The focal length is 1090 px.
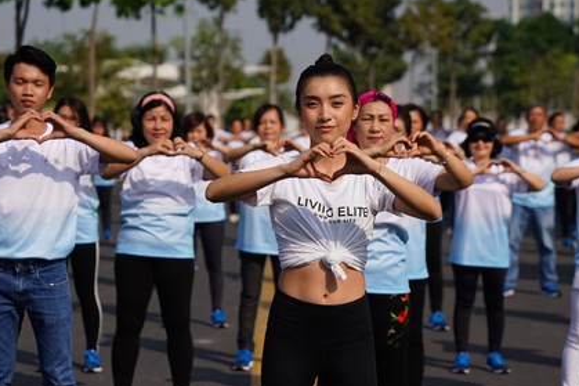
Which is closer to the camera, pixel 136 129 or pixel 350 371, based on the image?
pixel 350 371

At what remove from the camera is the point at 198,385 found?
8.10 metres

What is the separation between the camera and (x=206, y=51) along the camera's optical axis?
68418 mm

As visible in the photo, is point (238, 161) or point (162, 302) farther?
point (238, 161)

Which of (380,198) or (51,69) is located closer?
(380,198)

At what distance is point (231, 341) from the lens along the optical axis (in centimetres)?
984

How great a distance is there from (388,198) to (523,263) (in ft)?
38.3

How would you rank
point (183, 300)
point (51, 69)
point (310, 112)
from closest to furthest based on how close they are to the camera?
point (310, 112) → point (51, 69) → point (183, 300)

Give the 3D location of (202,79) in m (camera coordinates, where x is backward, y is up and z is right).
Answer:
(-67.77, 7.02, -5.39)

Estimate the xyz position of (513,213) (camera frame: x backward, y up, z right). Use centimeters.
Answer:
(-1314, -25, 272)

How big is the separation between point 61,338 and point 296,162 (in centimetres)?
220

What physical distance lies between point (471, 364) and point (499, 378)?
1.62 ft

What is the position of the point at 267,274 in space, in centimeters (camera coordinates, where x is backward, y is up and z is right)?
(-1427, -107, -29)

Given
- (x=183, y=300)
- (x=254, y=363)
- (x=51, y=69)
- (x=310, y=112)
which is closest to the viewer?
(x=310, y=112)

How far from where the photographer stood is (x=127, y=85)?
59253mm

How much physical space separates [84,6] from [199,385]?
23377mm

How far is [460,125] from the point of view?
19.9m

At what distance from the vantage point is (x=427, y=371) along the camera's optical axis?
8665 millimetres

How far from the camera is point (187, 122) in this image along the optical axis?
9866mm

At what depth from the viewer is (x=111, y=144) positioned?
5.36 meters

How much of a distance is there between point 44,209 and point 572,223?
13.9 m

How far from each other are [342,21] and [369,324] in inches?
2293

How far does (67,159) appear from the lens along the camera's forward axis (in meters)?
5.58
